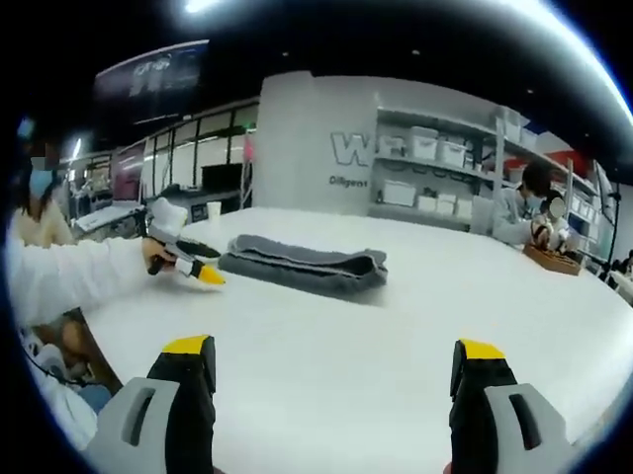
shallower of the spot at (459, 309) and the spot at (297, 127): The spot at (459, 309).
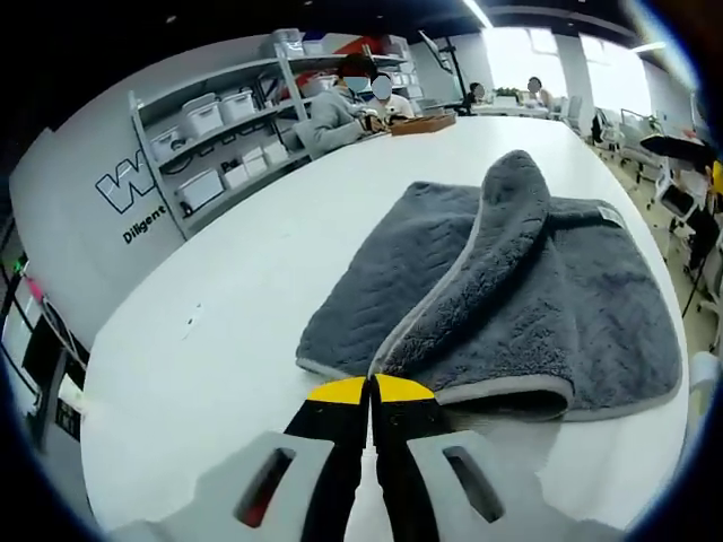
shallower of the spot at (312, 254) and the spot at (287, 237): The spot at (312, 254).
